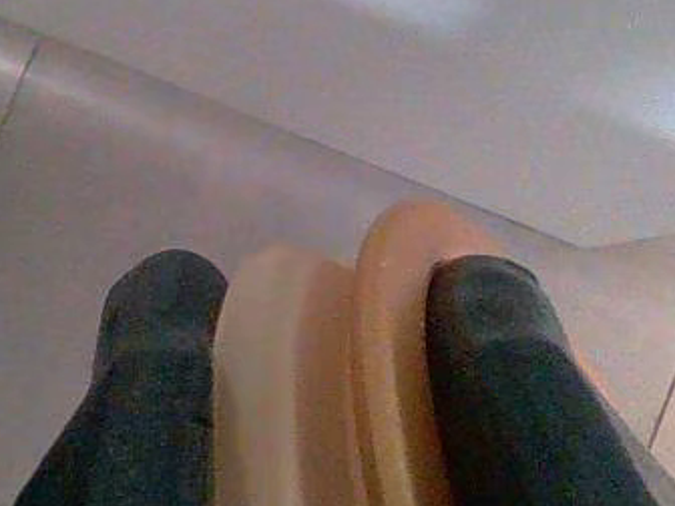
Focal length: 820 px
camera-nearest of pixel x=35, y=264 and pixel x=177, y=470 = pixel x=177, y=470
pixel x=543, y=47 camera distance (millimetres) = 337
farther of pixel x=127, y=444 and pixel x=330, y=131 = pixel x=330, y=131
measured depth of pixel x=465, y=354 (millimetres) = 72
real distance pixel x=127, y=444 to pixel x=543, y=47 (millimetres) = 308
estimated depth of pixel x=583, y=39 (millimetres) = 319
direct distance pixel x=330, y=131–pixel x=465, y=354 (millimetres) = 545
